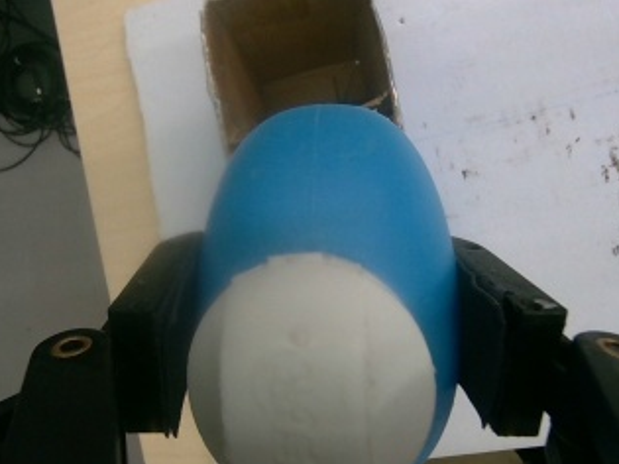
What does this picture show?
A black gripper is holding a rounded blue and white object above a white surface, with an open cardboard box just beyond it.

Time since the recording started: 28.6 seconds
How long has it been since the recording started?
It has been 28.6 seconds.

what depth is the bottle at 329,213 at
In centimeters, please. Reply in plain English.
The bottle at 329,213 sits 7 centimetres from the camera.

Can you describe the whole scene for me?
Two black gripper fingers hold a smooth, rounded blue and white object in the foreground. Behind it, an open cardboard box sits on a white surface with some dark marks, laid over a light wooden tabletop. Dark cables lie on the grey floor at the upper left.

i need the depth for the carton at 289,52
In centimeters, please. Reply in plain English.
The carton at 289,52 appears at a camera distance of 36 centimetres.

Quick one: depth of pixel 126,197? In centimeters, please. Reply in plain English.
The distance from the camera to pixel 126,197 is 46 centimetres.

